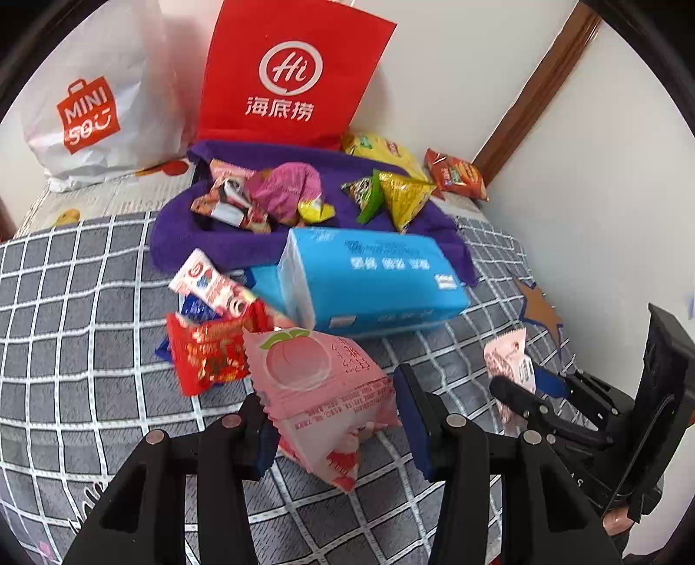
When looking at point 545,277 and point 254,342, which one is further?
point 545,277

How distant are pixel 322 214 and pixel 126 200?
0.24 meters

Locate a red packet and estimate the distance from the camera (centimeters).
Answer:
[209, 357], 14.7 centimeters

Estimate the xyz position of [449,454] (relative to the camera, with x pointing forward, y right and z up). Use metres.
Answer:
(0.064, 0.031, -0.044)

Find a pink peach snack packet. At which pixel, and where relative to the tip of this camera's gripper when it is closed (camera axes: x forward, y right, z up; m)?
[313,374], offset (-0.037, -0.010, 0.009)

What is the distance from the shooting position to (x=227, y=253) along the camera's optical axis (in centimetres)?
20.5

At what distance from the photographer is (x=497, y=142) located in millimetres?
534

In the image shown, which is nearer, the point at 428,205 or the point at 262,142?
the point at 262,142

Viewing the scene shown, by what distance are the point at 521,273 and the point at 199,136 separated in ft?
1.99

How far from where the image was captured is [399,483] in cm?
16.2

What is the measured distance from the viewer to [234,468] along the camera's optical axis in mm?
56

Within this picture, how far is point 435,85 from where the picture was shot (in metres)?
0.39

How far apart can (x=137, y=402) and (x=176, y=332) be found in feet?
0.21

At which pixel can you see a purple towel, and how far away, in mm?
(209, 248), 197 mm

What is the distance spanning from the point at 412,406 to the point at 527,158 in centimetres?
74.2

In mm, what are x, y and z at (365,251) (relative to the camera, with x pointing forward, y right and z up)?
(208, 18, 40)

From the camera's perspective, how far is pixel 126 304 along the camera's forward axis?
16.7 cm

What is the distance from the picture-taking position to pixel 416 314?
206 millimetres

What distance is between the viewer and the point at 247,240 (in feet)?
0.68

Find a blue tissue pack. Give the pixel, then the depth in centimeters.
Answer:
(374, 278), 19.7 centimeters

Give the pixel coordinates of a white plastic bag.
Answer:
(100,109)

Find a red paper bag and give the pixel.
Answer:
[291, 74]

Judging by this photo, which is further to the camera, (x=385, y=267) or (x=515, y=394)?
(x=385, y=267)
